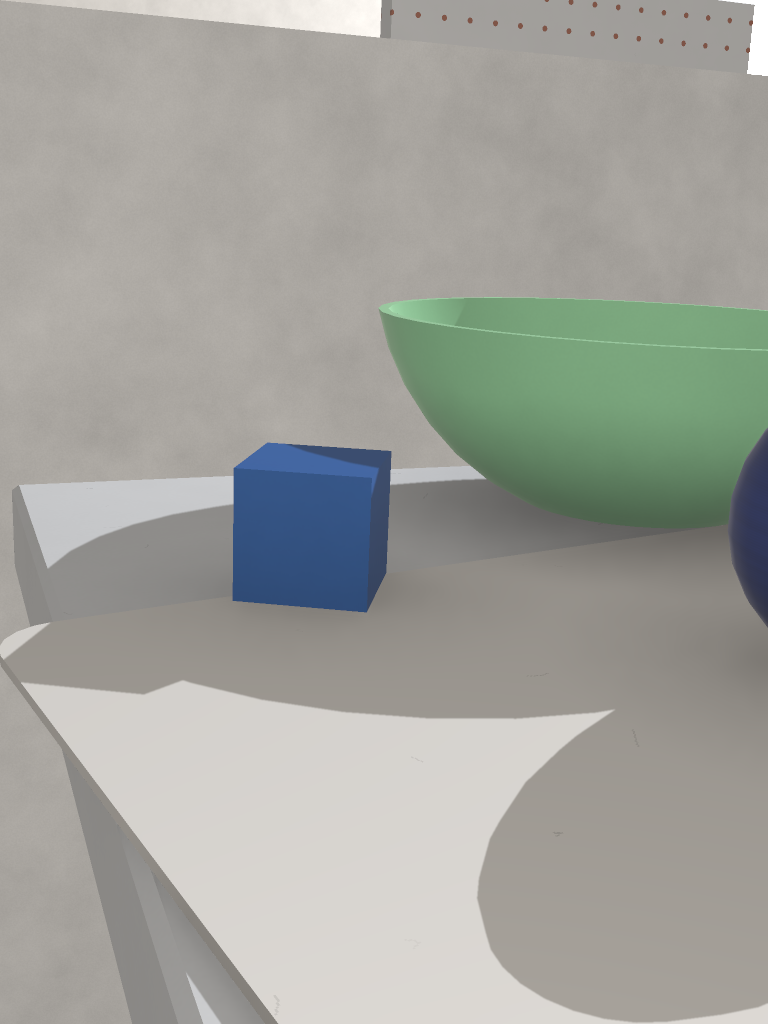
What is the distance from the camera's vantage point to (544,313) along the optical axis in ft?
1.360

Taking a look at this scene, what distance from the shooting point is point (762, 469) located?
0.210 m

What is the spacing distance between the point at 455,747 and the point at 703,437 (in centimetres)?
12.8

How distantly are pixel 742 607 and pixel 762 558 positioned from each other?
5.4 centimetres

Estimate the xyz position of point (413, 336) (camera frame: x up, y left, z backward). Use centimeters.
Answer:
(4.7, -0.8, -31.1)

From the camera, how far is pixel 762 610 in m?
0.215

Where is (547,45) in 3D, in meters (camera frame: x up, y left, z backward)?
(0.531, -0.186, -1.331)

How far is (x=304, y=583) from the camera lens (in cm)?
24.6

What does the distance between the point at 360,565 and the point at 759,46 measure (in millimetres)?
3210

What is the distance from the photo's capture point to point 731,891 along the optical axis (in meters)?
0.148

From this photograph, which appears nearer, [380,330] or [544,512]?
[544,512]

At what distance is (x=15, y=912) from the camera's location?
0.633 metres

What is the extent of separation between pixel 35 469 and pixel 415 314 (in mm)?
277

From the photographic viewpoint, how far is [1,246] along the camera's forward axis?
0.549 m

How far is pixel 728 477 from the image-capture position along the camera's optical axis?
29.3 cm

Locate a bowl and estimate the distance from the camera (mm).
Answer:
(591, 399), 280 mm

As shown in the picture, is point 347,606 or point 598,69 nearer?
point 347,606
